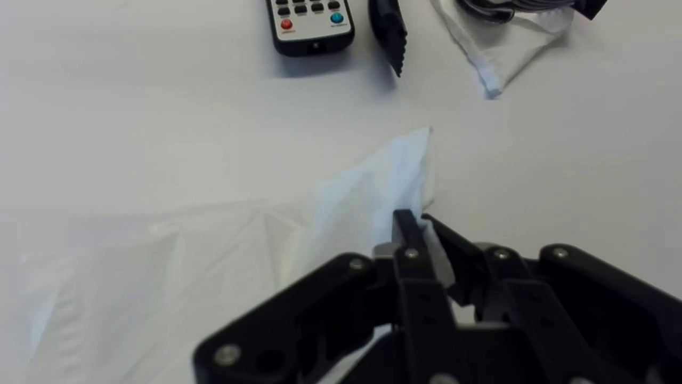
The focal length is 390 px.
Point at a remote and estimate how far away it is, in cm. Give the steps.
Location: (311, 23)
Edge pixels: (271, 28), (354, 28)
Apparent size = 354 - 271 = 83 px
Real size ~ 5.2 cm
Distance = focal length * real size / apparent size = 390 * 5.2 / 83 = 24.4 cm
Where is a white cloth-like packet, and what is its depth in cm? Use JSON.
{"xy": [501, 46], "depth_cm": 26.6}
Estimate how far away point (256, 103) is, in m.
0.249
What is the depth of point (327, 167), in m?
0.233
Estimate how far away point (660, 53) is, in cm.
28.0
